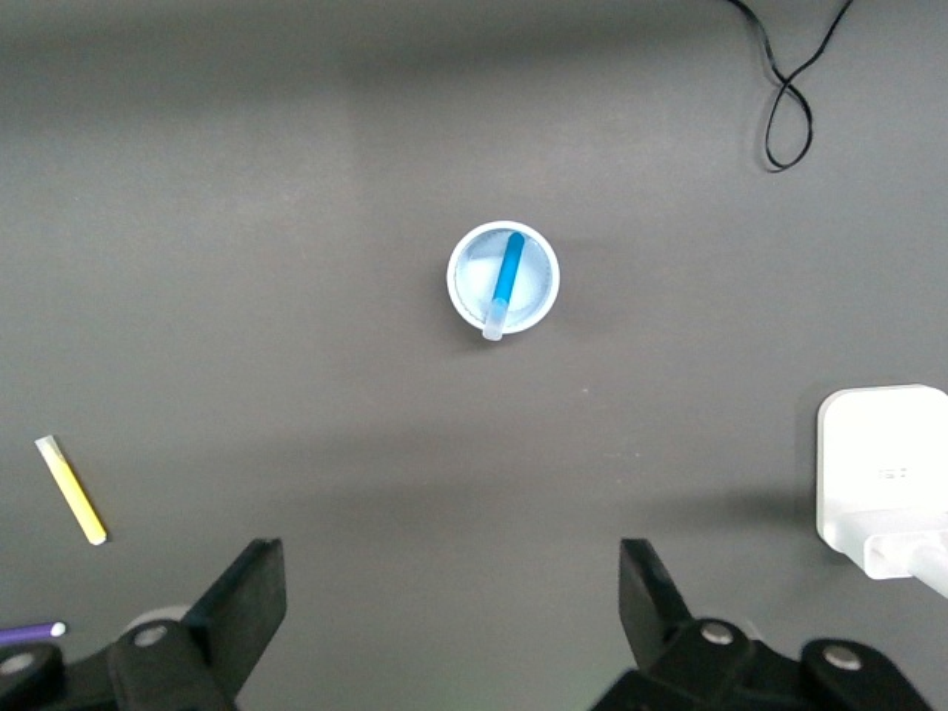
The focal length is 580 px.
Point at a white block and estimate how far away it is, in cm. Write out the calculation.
Location: (886, 476)
Edge pixels: (881, 387), (881, 579)
Size in the image = 579 − 387 = 192 px
Real size ≈ 17.8 cm
Depth = focal length × real size ÷ size in the image = 580 × 17.8 ÷ 192 = 53.8 cm
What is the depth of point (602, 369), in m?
0.574
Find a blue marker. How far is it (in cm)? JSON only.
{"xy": [508, 274], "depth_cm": 50.1}
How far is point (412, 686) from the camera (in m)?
0.658
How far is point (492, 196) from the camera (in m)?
0.550
